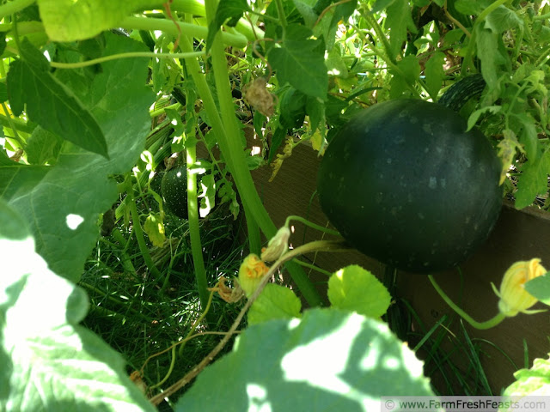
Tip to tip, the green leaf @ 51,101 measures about 5.2 in.
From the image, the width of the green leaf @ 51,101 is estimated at 1.8 in.
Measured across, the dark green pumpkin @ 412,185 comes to 8.4 in.
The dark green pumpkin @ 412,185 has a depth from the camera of 35.1 in.
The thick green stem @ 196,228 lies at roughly 50.4 in from the camera.
